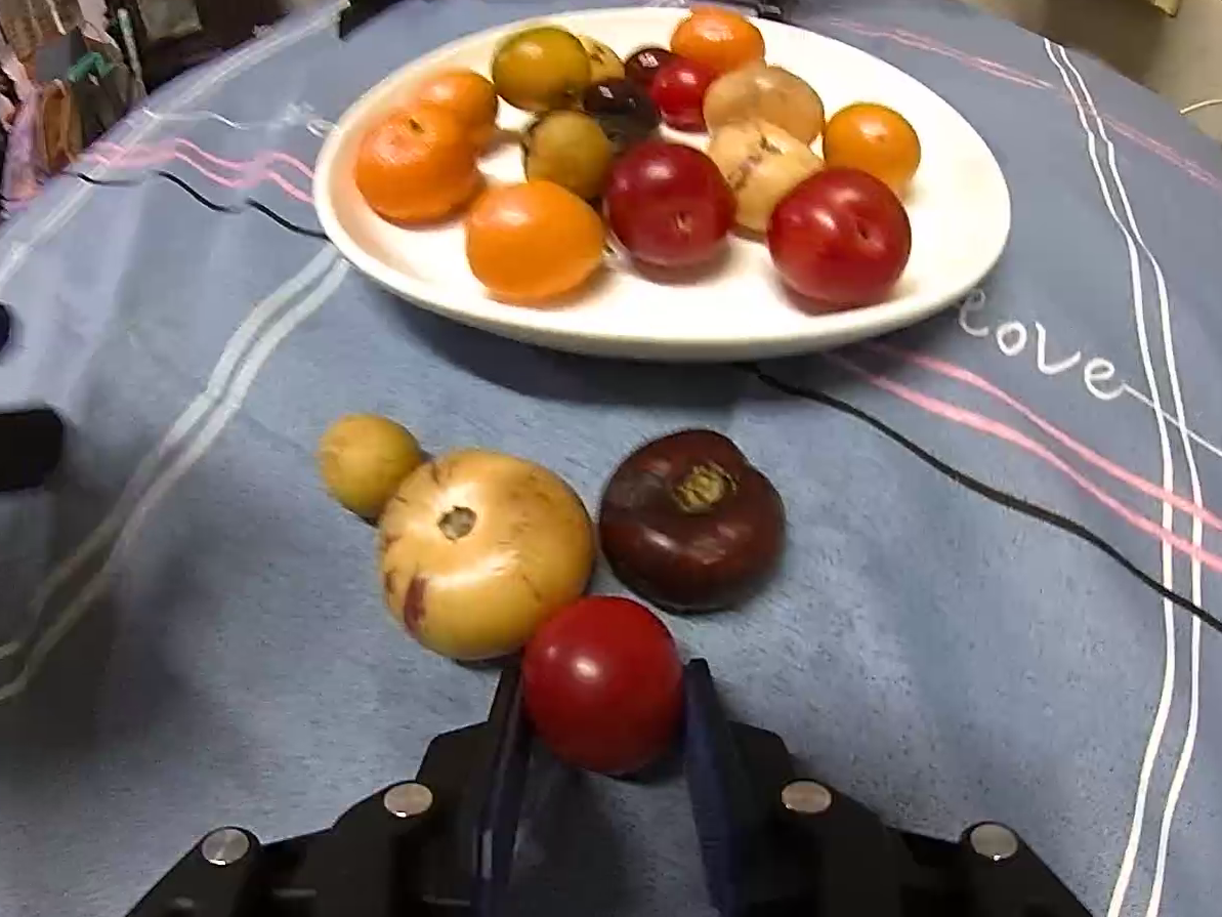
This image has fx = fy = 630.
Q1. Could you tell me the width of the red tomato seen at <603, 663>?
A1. 27 mm

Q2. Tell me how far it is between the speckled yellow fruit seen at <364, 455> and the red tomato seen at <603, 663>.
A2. 77 mm

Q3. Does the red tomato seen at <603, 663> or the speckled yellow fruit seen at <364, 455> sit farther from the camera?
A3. the speckled yellow fruit

